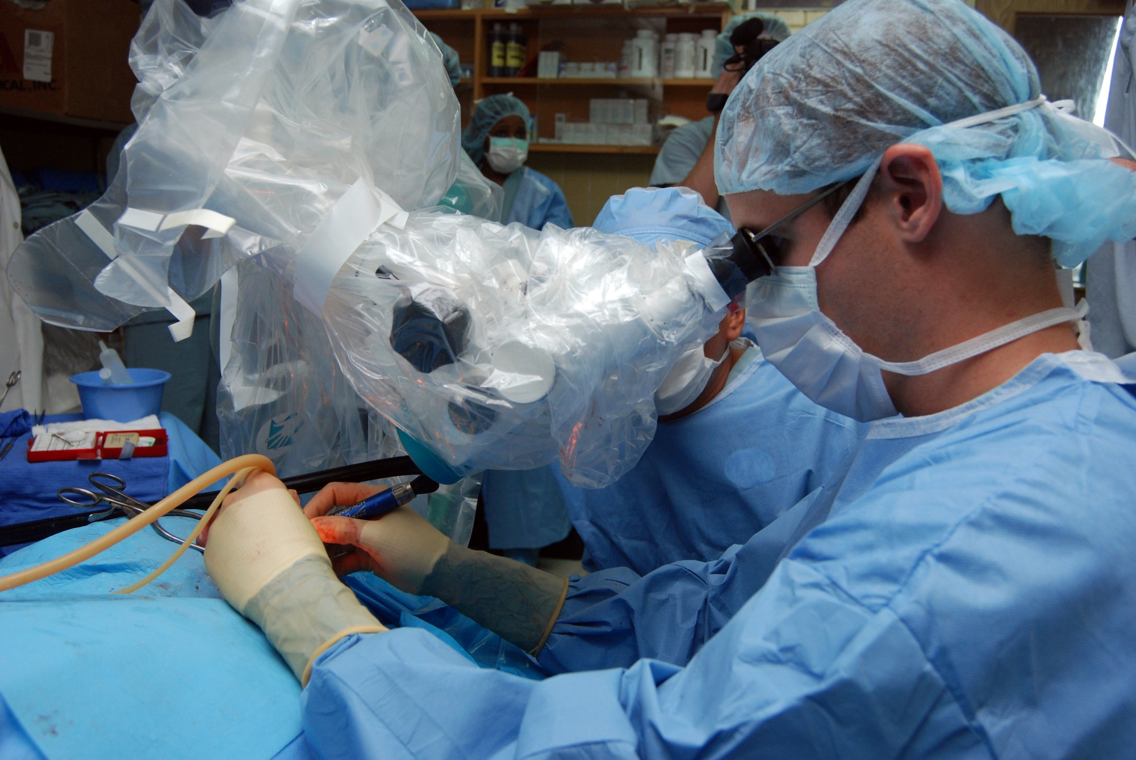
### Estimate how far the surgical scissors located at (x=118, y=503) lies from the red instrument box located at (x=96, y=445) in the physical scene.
45.1 centimetres.

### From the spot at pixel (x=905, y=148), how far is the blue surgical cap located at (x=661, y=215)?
43.3 centimetres.

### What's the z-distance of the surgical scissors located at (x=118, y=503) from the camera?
87.7 centimetres.

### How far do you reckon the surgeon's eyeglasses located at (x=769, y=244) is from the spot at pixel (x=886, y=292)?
11.1 centimetres.

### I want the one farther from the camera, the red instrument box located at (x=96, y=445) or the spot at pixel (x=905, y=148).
The red instrument box located at (x=96, y=445).

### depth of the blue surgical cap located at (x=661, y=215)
109.6 centimetres.

